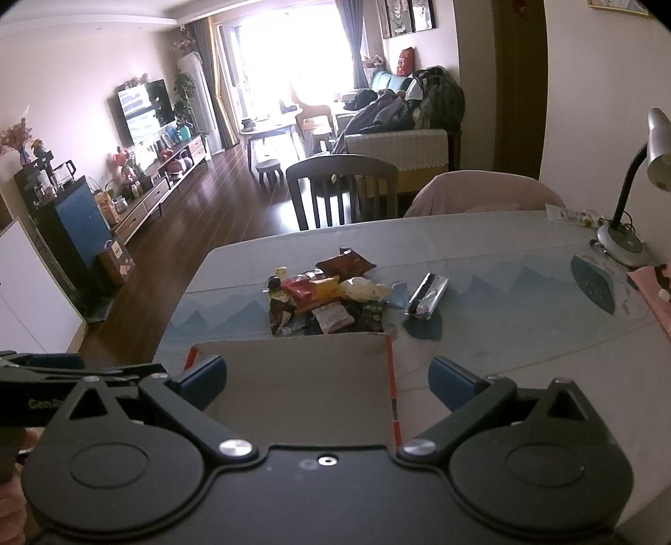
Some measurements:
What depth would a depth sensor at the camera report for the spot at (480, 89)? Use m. Somewhere near 1.69 metres.
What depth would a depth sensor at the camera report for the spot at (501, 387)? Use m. Somewhere near 0.08 metres.
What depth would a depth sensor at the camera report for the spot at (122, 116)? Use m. Somewhere near 2.44 metres.
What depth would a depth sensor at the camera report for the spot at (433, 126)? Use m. Somewhere near 1.89 metres.
